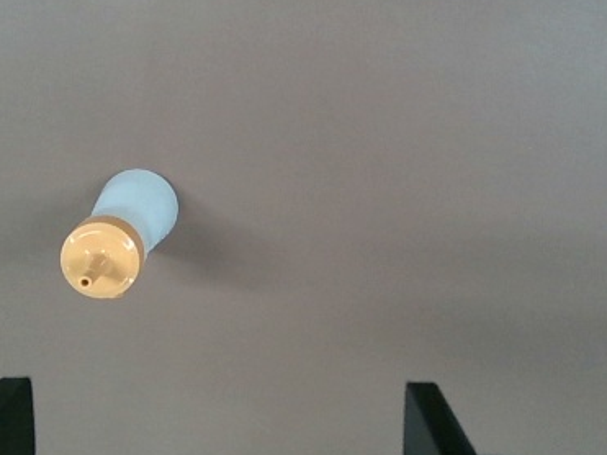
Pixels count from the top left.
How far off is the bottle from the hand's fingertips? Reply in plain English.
Right now, the bottle is 26.9 cm from the gripper tips.

